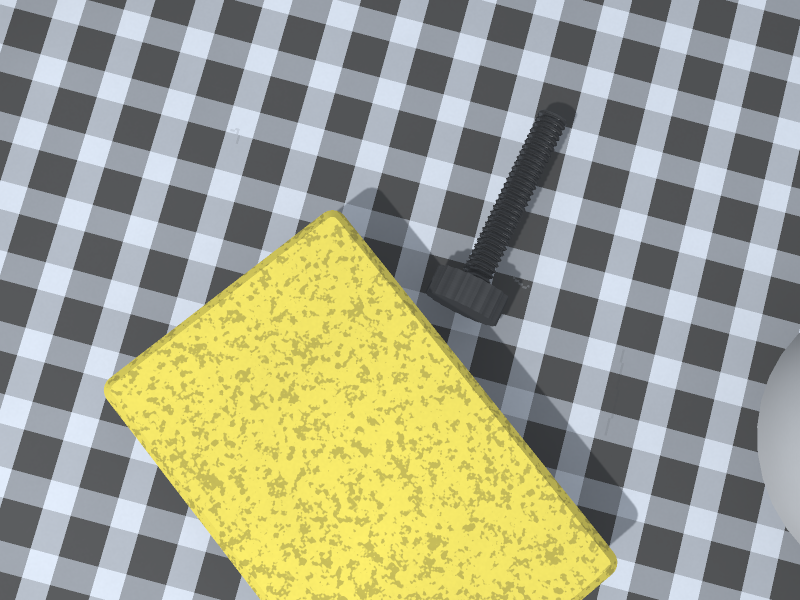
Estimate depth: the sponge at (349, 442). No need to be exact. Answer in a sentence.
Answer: The sponge at (349, 442) sits 25 centimeters from the camera.
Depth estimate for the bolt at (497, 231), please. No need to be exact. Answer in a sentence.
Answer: From where the picture was taken, the bolt at (497, 231) is about 27 centimeters away.
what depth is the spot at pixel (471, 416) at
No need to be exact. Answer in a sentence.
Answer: The camera sees the spot at pixel (471, 416) at a depth of 25 centimeters.
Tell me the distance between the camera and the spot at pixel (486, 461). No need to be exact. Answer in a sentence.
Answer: Measured from the camera, the spot at pixel (486, 461) is 25 centimeters away.
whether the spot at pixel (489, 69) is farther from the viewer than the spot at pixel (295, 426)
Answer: yes
